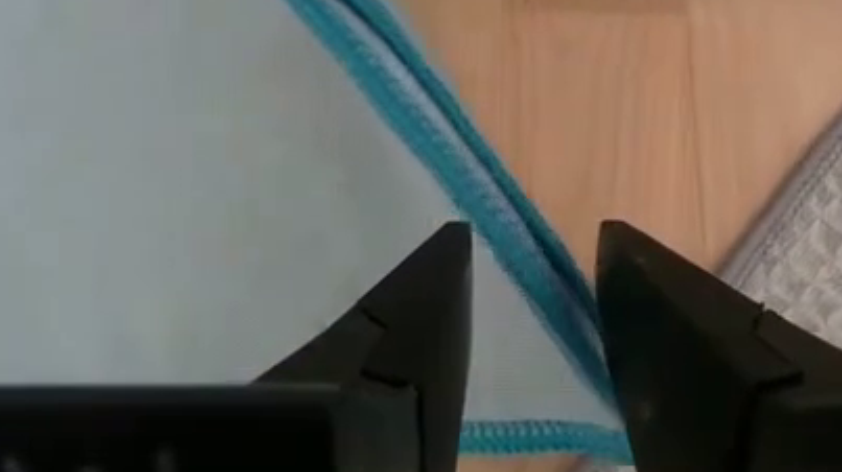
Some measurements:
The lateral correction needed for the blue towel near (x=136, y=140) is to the left.
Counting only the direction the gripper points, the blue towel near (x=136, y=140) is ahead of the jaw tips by 2 in.
